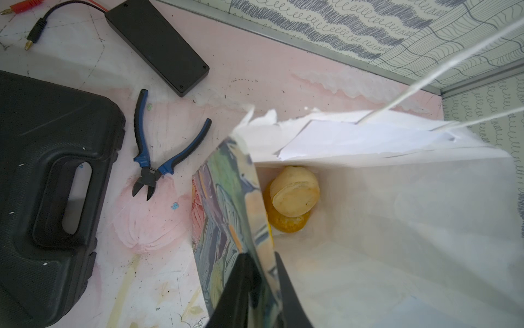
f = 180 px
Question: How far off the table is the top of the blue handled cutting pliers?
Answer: about 2.1cm

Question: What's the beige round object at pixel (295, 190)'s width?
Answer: about 7.0cm

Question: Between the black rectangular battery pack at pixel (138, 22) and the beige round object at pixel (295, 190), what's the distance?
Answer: about 33.2cm

